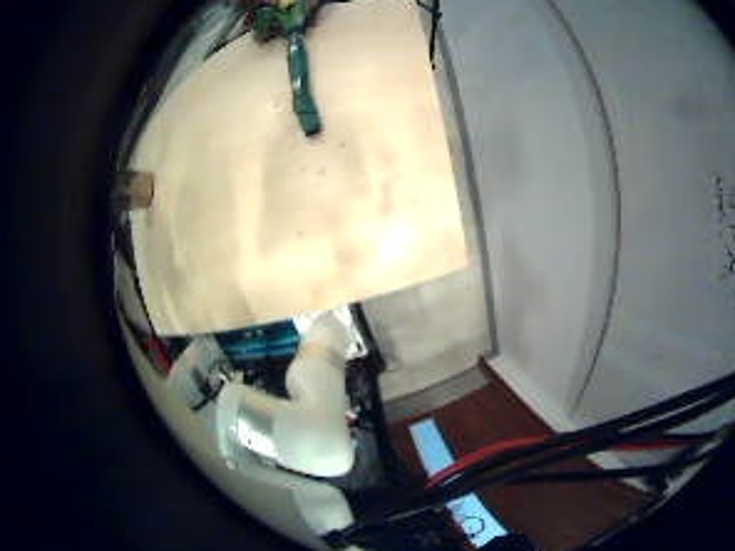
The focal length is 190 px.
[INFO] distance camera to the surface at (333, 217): 0.356 m
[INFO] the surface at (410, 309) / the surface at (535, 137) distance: 1.305 m
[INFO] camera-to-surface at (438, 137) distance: 0.298 m
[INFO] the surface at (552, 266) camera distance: 0.553 m
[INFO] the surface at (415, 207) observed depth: 0.348 m
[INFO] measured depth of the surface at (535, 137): 0.389 m
